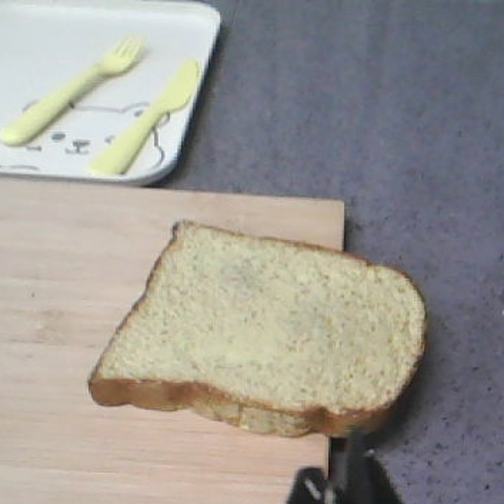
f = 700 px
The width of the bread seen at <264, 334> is 13.8 centimeters.
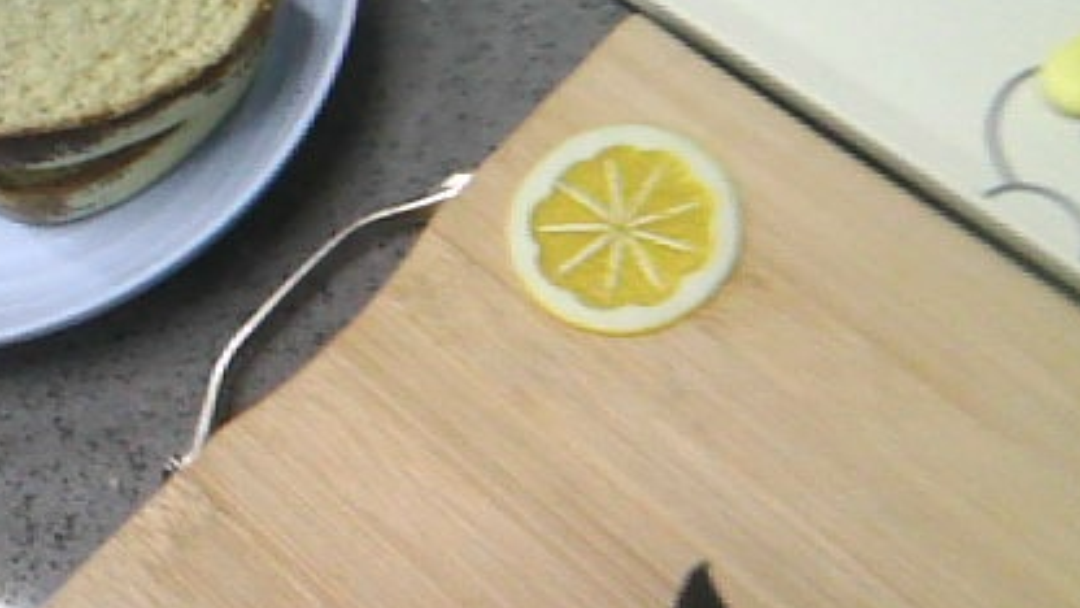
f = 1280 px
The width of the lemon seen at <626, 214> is 5.9 centimeters.
